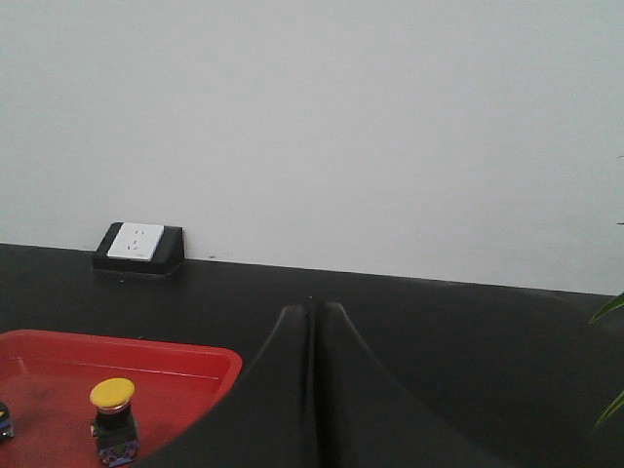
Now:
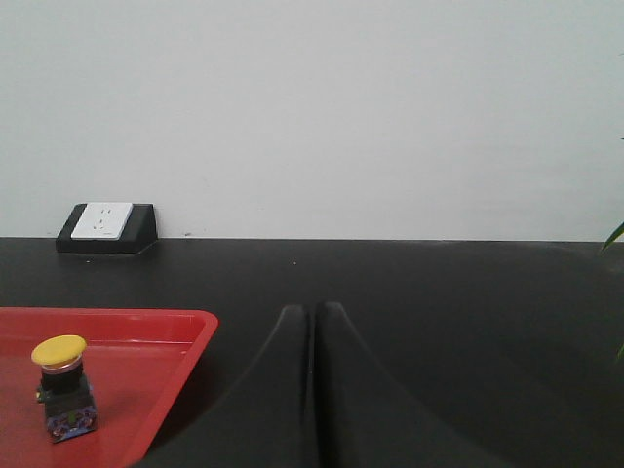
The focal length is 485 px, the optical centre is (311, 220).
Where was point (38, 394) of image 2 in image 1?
[93, 428]
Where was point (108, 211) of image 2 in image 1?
[142, 232]
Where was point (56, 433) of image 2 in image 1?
[105, 461]
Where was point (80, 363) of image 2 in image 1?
[129, 404]
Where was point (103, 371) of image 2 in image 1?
[141, 401]
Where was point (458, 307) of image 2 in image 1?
[458, 358]
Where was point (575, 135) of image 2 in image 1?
[581, 195]
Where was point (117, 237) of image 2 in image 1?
[149, 259]
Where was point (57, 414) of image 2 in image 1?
[107, 447]
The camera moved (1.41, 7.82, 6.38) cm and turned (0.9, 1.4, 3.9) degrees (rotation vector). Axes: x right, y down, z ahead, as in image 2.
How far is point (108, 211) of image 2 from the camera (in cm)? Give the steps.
Same point in image 1: (142, 232)
Lens distortion: small
With the camera's turn undone = (142, 232) rotated by (-0.9, -1.4, -3.9) degrees = (130, 252)
Disparity in y = 252 - 211 = 41 px
Pixels from centre = 252 - 220 = 32 px
Depth = (focal length * move down - pixels from centre * move ahead) / disparity = (485 * 7.82 - 32 * 6.38) / 41 = (3792.7 - 204.16) / 41 = 3588.54 / 41 = 87.5 cm
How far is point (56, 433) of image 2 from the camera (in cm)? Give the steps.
Same point in image 1: (105, 461)
Lens distortion: small
With the camera's turn undone = (105, 461) rotated by (-0.9, -1.4, -3.9) degrees = (107, 487)
Disparity in y = 487 - 433 = 54 px
Pixels from centre = 487 - 220 = 267 px
Depth = (focal length * move down - pixels from centre * move ahead) / disparity = (485 * 7.82 - 267 * 6.38) / 54 = (3792.7 - 1703.46) / 54 = 2089.24 / 54 = 38.7 cm
